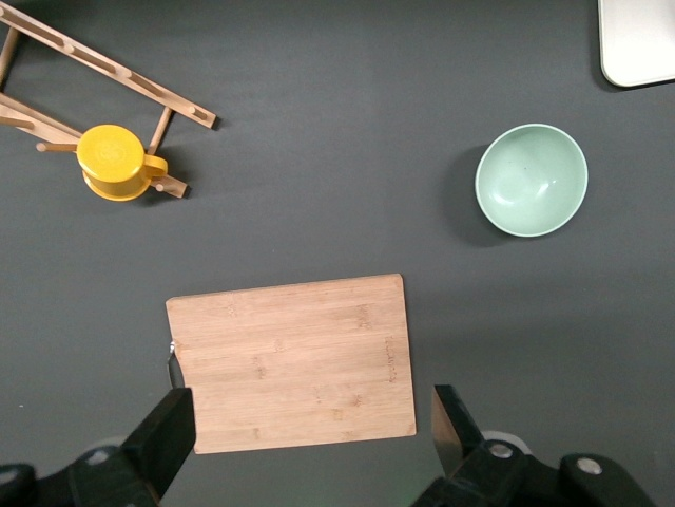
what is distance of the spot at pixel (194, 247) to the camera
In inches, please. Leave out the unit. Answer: 22.4
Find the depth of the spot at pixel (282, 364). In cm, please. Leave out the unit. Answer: 57.7
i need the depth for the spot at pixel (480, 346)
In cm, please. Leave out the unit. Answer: 58.0
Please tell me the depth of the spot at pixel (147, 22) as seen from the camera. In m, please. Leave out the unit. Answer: 0.524
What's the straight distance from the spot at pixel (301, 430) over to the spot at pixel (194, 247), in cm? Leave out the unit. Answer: 30.4
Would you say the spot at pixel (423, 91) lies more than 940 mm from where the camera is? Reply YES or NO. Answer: NO
